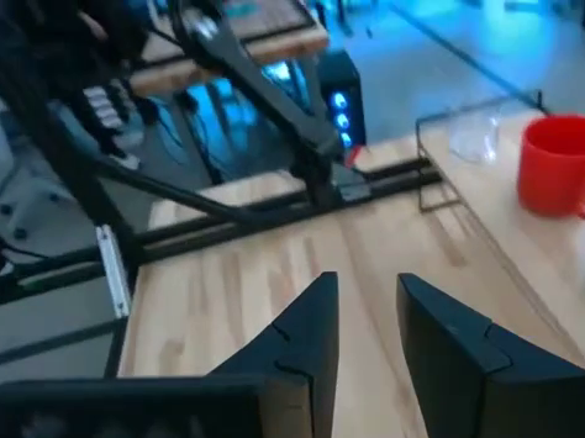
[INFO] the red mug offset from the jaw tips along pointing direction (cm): 35.4
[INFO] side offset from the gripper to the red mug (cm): right: 24.2
